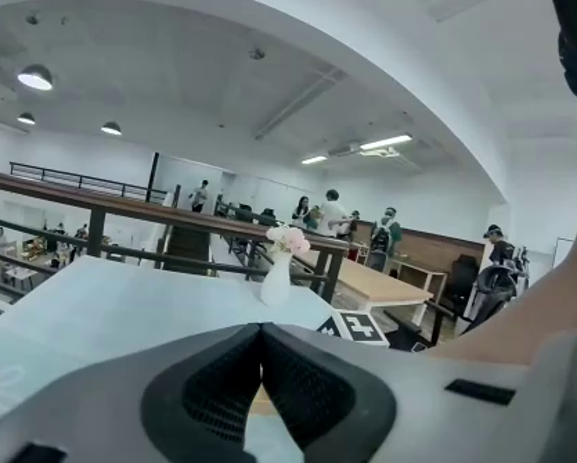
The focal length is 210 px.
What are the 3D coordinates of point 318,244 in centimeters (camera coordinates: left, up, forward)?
(-16.8, -7.3, 116.1)

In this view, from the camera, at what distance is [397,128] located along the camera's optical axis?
12.468ft

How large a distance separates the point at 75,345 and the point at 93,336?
48 mm

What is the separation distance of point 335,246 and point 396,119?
364.7cm

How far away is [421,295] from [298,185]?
515.3 cm

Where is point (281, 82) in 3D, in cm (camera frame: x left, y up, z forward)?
(5.3, 264.5, 325.5)

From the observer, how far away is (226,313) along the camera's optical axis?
23.31 inches

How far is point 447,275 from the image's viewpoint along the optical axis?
3.573 meters

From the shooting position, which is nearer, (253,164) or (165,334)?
(165,334)

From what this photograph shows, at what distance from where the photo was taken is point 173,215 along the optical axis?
0.824 metres

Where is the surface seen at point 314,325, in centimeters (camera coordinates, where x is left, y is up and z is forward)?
(-9.2, -30.9, 67.2)

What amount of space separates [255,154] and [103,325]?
5845mm

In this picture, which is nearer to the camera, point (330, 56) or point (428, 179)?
point (330, 56)

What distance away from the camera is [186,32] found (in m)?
2.100

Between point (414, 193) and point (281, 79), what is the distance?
3668mm

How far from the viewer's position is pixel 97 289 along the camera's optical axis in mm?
448

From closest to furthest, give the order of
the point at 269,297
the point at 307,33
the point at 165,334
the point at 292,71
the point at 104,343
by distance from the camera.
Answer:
the point at 104,343 → the point at 165,334 → the point at 269,297 → the point at 307,33 → the point at 292,71

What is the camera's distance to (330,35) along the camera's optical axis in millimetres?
930

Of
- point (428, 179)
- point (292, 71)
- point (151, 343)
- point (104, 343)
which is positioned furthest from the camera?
point (428, 179)

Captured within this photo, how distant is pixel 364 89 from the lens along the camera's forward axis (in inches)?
115.95

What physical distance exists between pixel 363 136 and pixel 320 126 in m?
1.033

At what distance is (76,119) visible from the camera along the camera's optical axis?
3481 millimetres

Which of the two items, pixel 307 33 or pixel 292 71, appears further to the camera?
pixel 292 71
